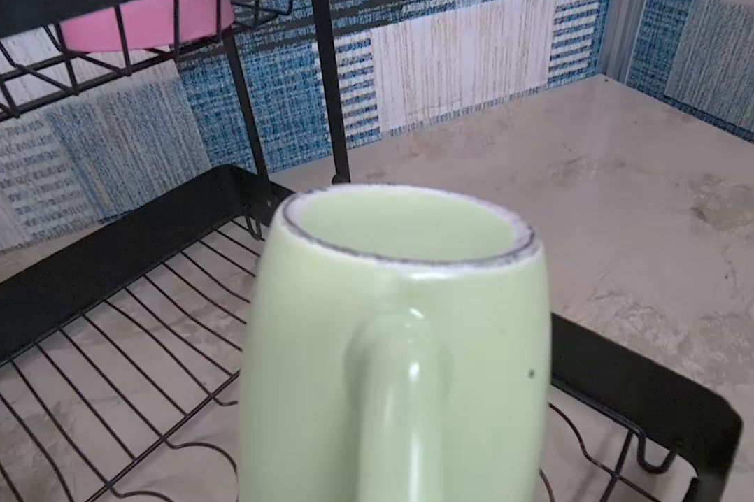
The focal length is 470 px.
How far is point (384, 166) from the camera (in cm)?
53.0
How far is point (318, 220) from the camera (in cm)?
10.7
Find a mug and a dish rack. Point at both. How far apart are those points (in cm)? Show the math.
Mug: pixel (398, 330), depth ≈ 7.5 cm
Dish rack: pixel (43, 421), depth ≈ 31.0 cm
Offset in the image plane ≈ 24.1 cm
Depth offset = 31.0 - 7.5 = 23.5 cm
Straight-line distance = √(offset in the image plane² + depth offset²) = √(24.1² + 23.5²) = 33.7 cm
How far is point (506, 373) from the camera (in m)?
0.09
